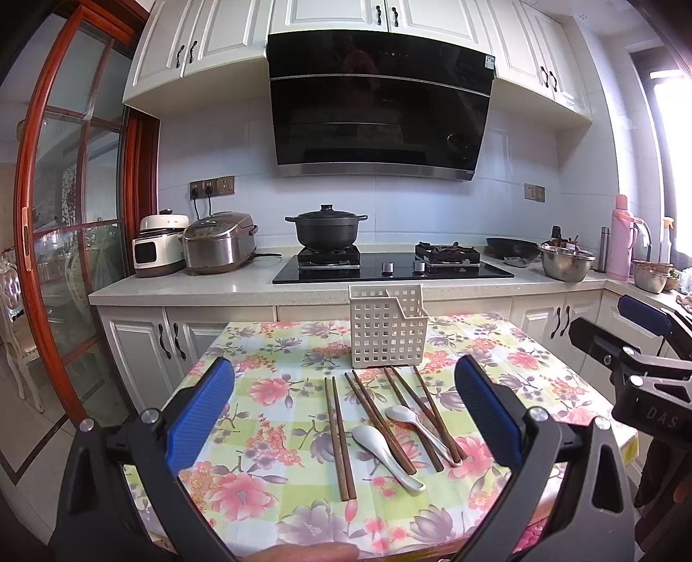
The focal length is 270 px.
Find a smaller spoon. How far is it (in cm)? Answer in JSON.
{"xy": [368, 435], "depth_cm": 31.4}
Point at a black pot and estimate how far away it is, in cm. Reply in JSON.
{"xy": [325, 229], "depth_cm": 86.6}
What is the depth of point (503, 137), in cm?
111.9
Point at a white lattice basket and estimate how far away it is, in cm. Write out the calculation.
Position in the image: (388, 314)
Endpoints: (350, 327), (426, 324)
Apparent span = √((426 - 350)² + (327 - 324)²) = 76 px
Actual span ≈ 14.1 cm
Depth = focal length × actual span / apparent span = 270 × 14.1 / 76 = 50.1 cm
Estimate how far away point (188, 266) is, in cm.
87.7
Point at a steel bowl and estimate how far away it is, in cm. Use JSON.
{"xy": [568, 266], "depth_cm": 70.1}
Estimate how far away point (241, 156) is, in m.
1.112
